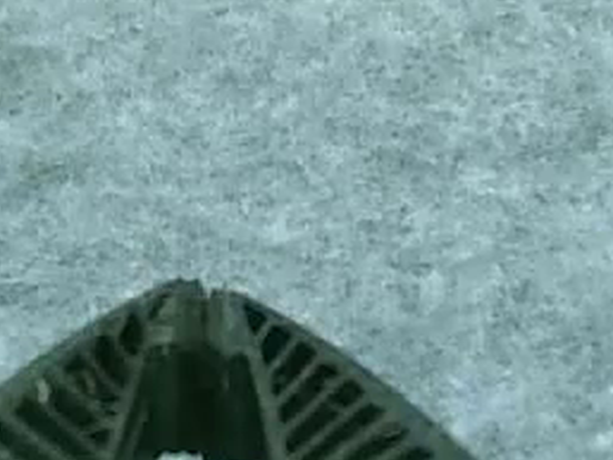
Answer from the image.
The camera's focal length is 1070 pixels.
Query: What is the distance between the camera and the spot at (239, 70)?
Result: 177mm, roughly.
Query: Not the pixel distance, the real one: how far is the spot at (89, 158) from the spot at (499, 72)?
Result: Somewhere around 69mm.
Query: I want to know how far the spot at (590, 70) is from the camera.
Result: Somewhere near 180mm.
Query: So how far is the spot at (239, 70) from the spot at (67, 227)?
Result: 38mm or so.
Query: Are the camera and the spot at (89, 158) separated by more than 110mm? Answer yes or no.
Result: Yes.
Query: Can you estimate how far the spot at (590, 70) is from the spot at (199, 108)?
Result: My estimate is 66mm.
